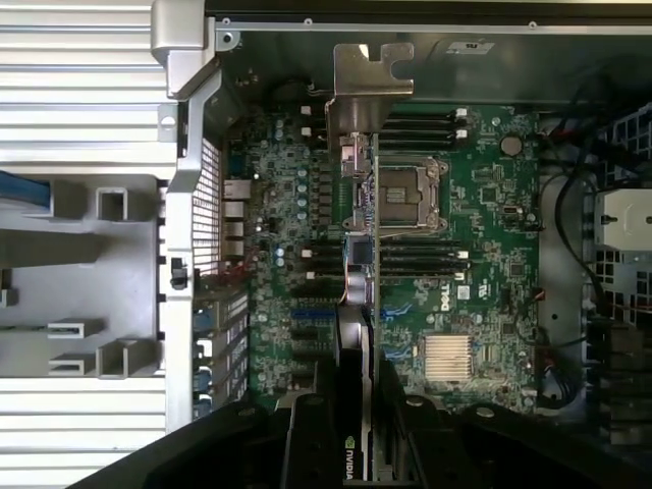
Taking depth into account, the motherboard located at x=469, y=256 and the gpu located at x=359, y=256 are 0.258 m apart.
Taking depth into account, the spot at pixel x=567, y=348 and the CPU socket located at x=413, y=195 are 0.223 m apart.
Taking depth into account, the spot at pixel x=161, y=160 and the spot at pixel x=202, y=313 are 0.211 m apart.
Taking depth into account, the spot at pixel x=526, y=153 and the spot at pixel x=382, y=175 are 0.144 m apart.
